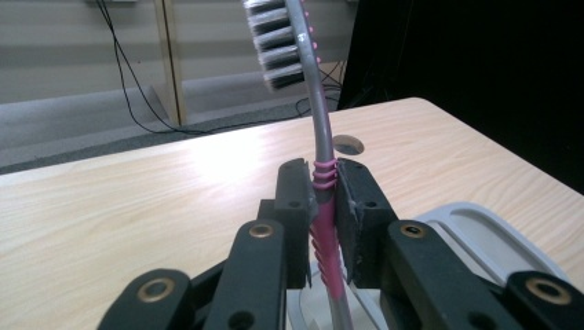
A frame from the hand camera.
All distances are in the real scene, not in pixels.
* **point-to-point distance the point at column 10, row 217–the point at column 37, row 116:** 1.35 m
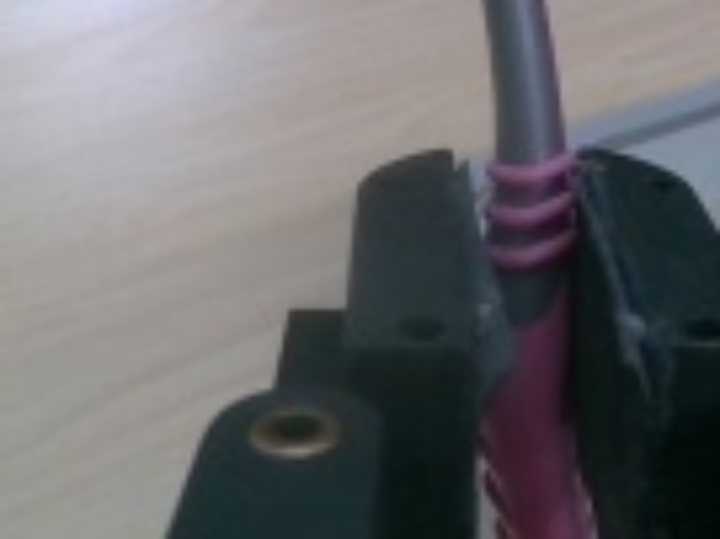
* **point-to-point distance the point at column 648, row 466–the point at column 546, row 466:** 0.02 m
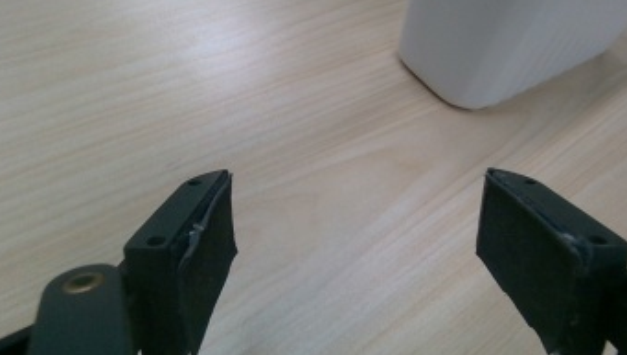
* **point-to-point distance the point at column 383, row 87–the point at column 278, row 114:** 0.06 m
